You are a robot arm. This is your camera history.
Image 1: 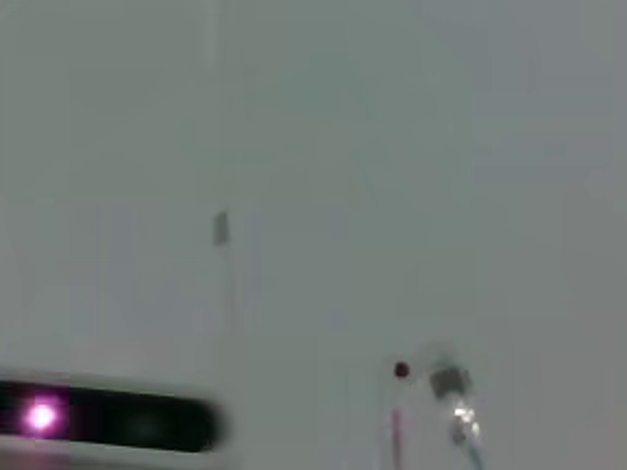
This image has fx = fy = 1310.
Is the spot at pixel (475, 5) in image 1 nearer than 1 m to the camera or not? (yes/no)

Yes

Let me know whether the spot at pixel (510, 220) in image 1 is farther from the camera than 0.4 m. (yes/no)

Yes

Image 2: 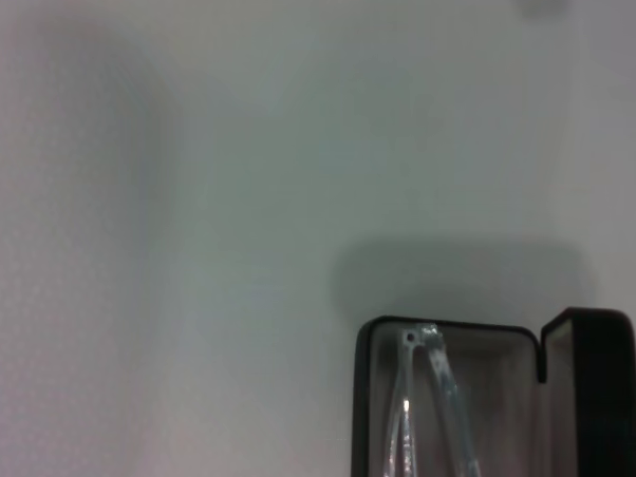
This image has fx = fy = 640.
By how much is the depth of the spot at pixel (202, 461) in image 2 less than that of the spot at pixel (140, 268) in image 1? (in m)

0.531 m

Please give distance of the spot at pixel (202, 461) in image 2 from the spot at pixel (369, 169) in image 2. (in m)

0.123 m

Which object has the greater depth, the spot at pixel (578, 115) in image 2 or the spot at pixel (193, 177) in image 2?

The spot at pixel (578, 115) in image 2

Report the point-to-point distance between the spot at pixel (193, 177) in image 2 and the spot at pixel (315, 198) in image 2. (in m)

0.046 m

